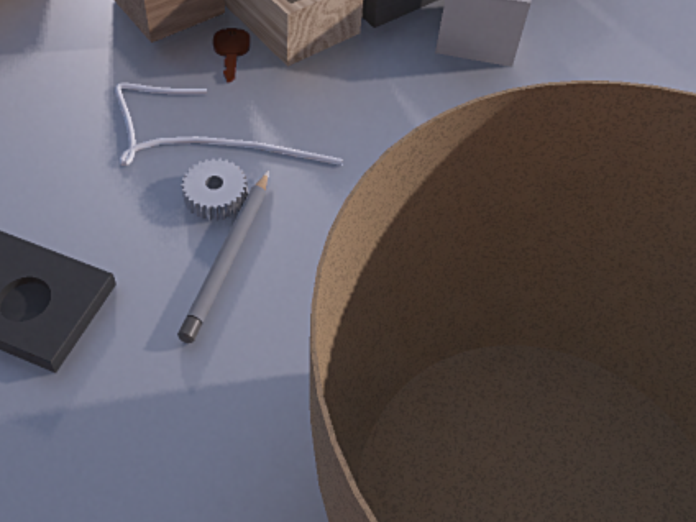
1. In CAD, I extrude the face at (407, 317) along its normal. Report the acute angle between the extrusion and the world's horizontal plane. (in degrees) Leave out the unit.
14
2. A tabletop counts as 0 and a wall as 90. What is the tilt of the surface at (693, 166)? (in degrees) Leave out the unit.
88
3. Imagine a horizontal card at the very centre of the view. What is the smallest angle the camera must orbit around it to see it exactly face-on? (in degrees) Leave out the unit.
35
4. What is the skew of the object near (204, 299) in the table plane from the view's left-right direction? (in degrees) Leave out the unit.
73
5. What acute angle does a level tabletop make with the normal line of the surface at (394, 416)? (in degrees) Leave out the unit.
90
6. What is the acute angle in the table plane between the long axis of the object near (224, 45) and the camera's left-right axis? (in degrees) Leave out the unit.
88
